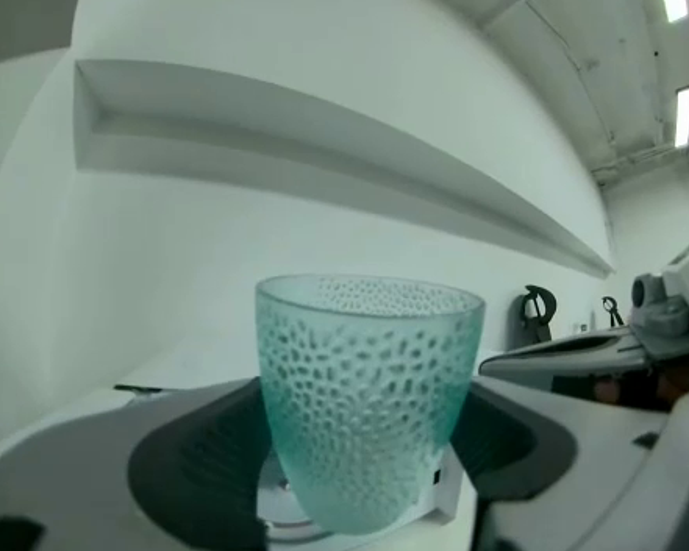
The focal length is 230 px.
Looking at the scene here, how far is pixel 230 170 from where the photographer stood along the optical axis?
1.504 feet

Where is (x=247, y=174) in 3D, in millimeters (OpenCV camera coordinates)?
(-214, -219, 474)

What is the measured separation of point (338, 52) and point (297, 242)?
451 mm

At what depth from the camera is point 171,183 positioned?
0.404 metres

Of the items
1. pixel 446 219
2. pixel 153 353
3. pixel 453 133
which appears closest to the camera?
pixel 153 353

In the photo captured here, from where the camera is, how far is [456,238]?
2.426 ft

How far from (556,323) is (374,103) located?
1542 millimetres

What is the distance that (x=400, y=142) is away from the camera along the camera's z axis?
514 millimetres

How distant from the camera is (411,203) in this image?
66.6 cm

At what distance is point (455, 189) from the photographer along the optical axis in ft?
2.383

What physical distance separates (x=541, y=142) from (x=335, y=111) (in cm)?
136.8

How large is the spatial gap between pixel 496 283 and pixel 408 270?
0.459 meters

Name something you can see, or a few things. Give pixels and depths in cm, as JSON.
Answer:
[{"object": "cup", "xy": [367, 395], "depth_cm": 5.3}]

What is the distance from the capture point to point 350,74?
16.41 inches

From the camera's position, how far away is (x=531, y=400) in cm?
4.7

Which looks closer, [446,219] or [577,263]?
[446,219]

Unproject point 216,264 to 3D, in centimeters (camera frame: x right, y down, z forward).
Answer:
(-24.8, -1.9, 43.2)

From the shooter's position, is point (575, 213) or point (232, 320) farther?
point (575, 213)
